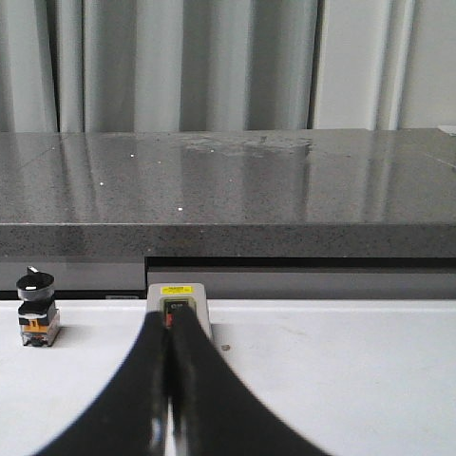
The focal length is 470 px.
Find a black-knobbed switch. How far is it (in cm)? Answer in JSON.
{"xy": [37, 306], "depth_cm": 44.4}
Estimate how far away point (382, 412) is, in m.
0.372
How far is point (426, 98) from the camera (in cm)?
105.6
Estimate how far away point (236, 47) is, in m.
1.068
